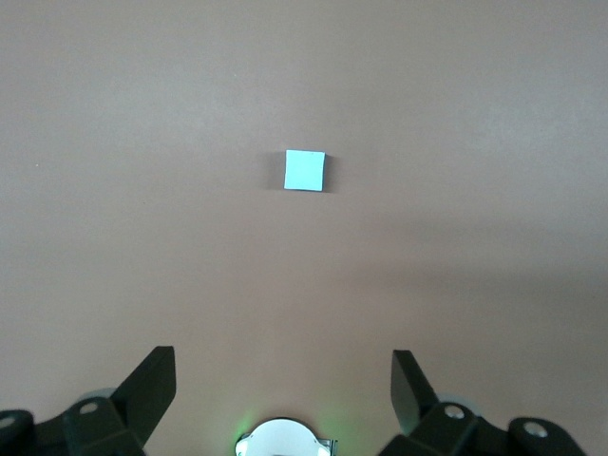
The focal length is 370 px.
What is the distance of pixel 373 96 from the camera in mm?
600

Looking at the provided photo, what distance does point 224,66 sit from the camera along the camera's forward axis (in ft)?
1.964

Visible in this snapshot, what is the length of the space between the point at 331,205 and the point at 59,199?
48.2 centimetres

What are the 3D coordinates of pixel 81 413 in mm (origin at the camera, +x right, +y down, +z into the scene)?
(-63, 50, 101)

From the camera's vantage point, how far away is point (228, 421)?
719 millimetres

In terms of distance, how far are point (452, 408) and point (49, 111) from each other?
2.458 feet

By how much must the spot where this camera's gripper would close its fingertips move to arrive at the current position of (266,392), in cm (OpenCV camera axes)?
(-6.7, 24.7, 54.0)

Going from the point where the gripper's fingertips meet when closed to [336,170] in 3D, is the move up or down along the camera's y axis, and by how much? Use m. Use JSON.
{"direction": "up", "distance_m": 0.166}

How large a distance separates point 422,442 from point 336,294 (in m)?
0.578

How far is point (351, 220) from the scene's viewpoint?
2.095 feet

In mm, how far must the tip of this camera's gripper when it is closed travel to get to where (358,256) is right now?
496

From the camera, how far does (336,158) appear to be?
62.0cm

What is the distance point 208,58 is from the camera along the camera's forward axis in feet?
1.960

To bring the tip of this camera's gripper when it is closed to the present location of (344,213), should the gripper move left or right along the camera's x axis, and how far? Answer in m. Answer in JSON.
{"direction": "right", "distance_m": 0.075}

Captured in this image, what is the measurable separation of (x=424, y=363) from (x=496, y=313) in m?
0.158

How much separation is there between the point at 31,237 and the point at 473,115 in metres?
0.802

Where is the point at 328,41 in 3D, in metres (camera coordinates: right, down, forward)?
(0.034, -0.306, 0.587)

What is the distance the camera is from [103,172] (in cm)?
63.7

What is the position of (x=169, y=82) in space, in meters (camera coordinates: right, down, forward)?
(-0.228, -0.249, 0.606)

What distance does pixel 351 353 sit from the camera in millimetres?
683

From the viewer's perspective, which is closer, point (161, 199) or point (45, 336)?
point (161, 199)

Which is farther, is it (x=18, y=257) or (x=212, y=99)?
(x=18, y=257)

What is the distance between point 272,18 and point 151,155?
0.301 metres

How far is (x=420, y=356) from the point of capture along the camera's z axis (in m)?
0.680
